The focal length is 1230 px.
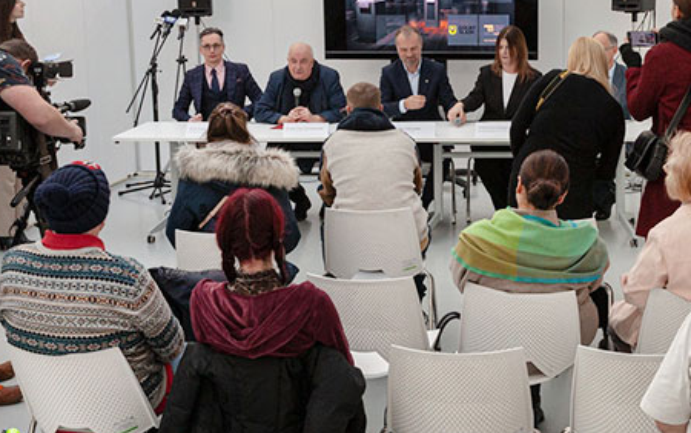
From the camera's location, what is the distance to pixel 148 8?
10.9 m

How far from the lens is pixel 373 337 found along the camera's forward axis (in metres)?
4.35

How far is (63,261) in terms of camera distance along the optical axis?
3668 millimetres

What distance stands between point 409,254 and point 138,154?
232 inches

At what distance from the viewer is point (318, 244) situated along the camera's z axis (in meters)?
8.10

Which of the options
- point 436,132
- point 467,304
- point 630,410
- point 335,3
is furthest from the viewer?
point 335,3

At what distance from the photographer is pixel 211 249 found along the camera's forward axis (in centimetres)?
516

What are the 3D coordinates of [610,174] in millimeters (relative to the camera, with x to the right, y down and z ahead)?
(1263, -200, 5899)

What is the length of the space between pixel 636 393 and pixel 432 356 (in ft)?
1.92

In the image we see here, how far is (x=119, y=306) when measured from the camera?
145 inches

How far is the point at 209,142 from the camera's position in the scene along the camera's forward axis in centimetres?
557

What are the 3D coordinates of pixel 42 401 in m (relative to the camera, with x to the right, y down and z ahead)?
(-0.91, 0.55, 3.64)

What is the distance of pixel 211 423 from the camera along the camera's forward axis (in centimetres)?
345

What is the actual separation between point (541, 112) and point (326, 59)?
521 centimetres

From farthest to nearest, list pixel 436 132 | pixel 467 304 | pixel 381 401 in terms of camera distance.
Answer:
pixel 436 132, pixel 381 401, pixel 467 304

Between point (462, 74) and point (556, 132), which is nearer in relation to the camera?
point (556, 132)

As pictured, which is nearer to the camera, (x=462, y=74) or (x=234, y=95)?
(x=234, y=95)

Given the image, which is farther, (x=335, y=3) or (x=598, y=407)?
(x=335, y=3)

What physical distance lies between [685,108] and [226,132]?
2040 millimetres

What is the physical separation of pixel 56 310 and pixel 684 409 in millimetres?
1861

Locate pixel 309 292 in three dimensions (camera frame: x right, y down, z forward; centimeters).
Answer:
(-10, 21, 341)

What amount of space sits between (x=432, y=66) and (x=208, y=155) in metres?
3.62

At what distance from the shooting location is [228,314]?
3387 mm
